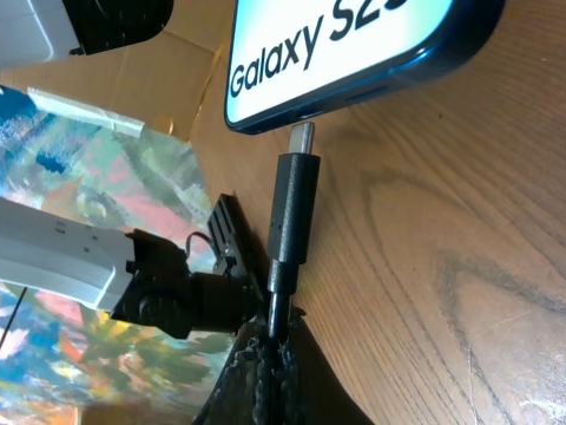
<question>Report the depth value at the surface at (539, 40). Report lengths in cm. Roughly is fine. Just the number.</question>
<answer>24</answer>
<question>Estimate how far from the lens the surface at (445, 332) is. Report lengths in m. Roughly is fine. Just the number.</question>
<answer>0.25</answer>
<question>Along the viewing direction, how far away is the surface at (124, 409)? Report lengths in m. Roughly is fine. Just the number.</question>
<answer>1.43</answer>
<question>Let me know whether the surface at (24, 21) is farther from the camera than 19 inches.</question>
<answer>No</answer>
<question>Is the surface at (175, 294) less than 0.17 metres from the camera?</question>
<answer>No</answer>
